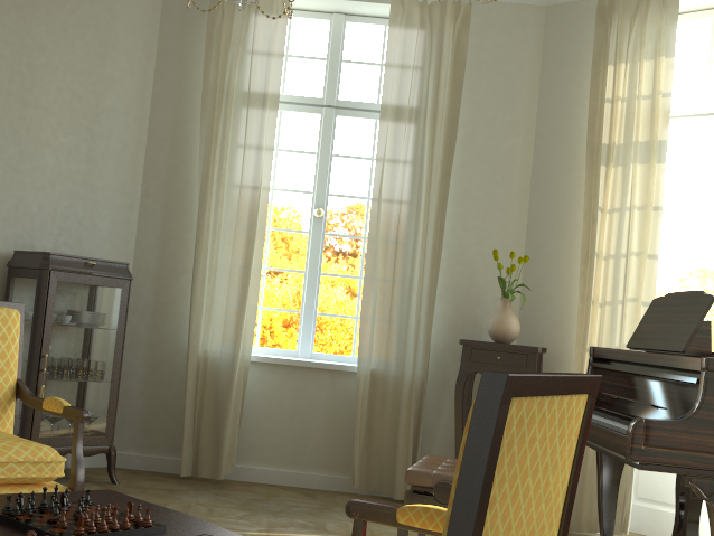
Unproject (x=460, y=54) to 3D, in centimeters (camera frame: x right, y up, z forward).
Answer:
(70, 146, 682)

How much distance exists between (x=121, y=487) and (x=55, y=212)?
1819mm

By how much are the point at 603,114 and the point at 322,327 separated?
2.40m

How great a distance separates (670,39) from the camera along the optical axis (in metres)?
6.20

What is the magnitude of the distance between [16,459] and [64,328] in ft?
7.69

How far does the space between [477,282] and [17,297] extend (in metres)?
3.06

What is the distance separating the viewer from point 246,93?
22.1 ft

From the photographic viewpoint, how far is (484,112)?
6.98 meters

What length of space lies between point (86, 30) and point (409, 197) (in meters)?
2.43

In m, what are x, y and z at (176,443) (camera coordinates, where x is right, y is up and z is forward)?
(-1.24, -1.21, 6.76)

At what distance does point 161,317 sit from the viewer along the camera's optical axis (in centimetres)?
680

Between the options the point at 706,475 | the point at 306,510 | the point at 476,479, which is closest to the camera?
the point at 476,479

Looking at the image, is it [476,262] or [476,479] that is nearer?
[476,479]

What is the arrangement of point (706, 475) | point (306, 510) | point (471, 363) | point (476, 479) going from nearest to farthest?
point (476, 479), point (706, 475), point (306, 510), point (471, 363)

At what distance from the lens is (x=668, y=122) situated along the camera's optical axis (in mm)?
6148

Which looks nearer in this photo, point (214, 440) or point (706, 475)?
point (706, 475)

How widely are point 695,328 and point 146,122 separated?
4126 mm

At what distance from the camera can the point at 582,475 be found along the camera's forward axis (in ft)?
20.4

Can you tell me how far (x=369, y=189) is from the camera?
23.7 ft

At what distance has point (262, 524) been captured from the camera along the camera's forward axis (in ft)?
17.9

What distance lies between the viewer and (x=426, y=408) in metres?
6.86

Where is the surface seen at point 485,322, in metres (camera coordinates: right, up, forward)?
(0.88, -0.38, 6.91)
